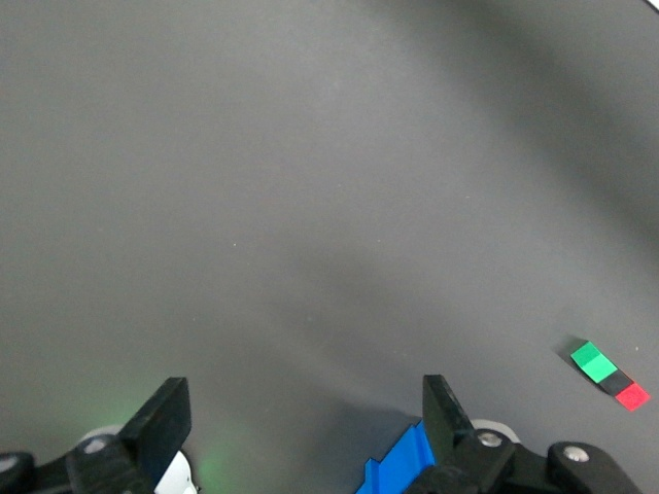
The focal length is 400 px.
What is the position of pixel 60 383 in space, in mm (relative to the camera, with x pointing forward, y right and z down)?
(689, -475, 230)

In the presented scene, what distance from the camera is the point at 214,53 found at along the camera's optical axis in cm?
52.4

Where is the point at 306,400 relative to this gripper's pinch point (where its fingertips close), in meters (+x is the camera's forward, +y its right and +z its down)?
(0.491, -0.033, 0.184)

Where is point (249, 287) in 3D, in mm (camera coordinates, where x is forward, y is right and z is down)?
(611, -127, 55)

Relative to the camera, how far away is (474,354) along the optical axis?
23.97 inches

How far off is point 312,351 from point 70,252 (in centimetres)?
41.0

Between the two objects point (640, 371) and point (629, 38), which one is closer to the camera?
point (629, 38)

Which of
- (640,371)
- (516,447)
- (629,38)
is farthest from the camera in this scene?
(640,371)

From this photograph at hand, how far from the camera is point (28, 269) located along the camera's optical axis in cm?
63.3

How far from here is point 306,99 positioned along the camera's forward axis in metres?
0.530

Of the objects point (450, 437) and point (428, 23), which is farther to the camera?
point (428, 23)

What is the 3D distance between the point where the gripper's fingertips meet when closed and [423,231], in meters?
0.433

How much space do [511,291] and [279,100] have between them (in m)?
0.424

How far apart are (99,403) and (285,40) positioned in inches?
26.28

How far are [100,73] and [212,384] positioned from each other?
1.625ft

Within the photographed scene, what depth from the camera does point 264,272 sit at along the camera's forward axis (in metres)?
0.602

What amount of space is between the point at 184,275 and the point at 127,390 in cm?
24.7

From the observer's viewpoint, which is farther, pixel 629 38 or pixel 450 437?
pixel 629 38

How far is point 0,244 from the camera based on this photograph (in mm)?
626

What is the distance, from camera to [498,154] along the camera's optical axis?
52.9 centimetres

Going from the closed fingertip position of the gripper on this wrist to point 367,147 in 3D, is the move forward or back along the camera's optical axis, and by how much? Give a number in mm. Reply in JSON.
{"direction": "forward", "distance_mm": 376}

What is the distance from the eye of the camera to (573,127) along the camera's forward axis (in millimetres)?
512

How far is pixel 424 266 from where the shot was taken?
22.77 inches

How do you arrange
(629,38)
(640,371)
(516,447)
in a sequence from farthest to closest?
(640,371), (629,38), (516,447)

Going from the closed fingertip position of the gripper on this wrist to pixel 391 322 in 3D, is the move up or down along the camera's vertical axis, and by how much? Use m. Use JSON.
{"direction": "down", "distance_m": 0.046}

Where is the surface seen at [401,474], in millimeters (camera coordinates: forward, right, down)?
(580, 100, 327)

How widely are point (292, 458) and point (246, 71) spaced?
2.040 feet
